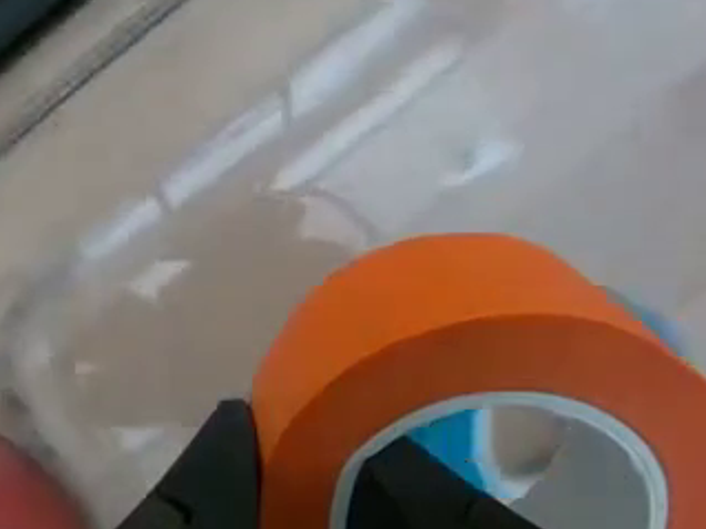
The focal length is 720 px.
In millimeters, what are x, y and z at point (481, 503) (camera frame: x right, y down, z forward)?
(13, 24, 75)

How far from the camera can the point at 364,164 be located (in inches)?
7.53

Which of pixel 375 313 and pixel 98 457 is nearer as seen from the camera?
pixel 375 313

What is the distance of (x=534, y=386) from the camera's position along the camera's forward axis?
0.09 metres

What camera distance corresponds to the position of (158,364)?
183mm

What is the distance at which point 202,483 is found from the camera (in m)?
0.07

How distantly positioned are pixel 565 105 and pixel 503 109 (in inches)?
0.64

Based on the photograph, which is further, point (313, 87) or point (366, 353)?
point (313, 87)

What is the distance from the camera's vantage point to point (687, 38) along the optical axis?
0.675 feet

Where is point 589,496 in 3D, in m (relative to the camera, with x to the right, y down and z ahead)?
(0.034, 0.034, 0.112)

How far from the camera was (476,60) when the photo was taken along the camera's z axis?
196mm

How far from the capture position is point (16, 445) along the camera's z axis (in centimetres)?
17.6

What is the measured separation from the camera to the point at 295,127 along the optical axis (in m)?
0.19

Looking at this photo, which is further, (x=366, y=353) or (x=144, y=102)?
(x=144, y=102)

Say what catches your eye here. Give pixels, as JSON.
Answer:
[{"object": "orange tape roll", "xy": [505, 439]}]

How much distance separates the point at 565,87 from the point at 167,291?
0.381ft

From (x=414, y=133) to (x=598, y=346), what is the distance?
0.12m

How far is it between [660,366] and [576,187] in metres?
0.12
